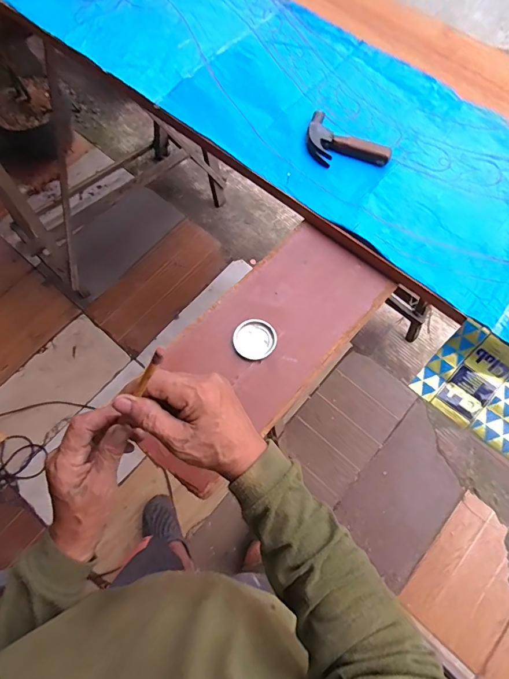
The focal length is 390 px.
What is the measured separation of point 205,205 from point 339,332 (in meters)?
1.319

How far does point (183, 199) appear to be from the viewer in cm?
170.6

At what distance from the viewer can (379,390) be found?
1.464 meters

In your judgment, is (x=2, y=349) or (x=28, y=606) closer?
(x=28, y=606)

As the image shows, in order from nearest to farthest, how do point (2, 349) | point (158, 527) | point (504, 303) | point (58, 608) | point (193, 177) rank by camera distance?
point (58, 608) → point (504, 303) → point (158, 527) → point (2, 349) → point (193, 177)

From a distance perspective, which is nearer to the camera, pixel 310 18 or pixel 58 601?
pixel 58 601

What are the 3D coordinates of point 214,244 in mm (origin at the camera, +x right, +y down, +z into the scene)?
(-171, -411, 1676)

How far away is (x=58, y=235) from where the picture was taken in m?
1.492

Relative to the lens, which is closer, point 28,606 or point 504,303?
point 28,606

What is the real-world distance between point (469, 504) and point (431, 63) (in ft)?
4.327

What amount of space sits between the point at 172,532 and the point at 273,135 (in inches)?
45.38

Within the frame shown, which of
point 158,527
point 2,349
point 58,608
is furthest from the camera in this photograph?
point 2,349

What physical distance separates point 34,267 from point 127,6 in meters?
1.091

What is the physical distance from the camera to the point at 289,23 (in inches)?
32.11

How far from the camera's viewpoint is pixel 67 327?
151.2cm

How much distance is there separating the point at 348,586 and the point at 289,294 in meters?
0.408

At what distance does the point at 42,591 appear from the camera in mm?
362

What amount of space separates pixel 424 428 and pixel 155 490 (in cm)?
98.8

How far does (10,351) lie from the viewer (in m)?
1.485

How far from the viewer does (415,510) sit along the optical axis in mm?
1345

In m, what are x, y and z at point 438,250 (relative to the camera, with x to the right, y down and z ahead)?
(0.301, -0.145, 0.635)

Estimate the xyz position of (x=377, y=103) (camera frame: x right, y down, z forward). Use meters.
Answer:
(0.236, -0.453, 0.744)

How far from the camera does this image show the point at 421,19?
2.708ft
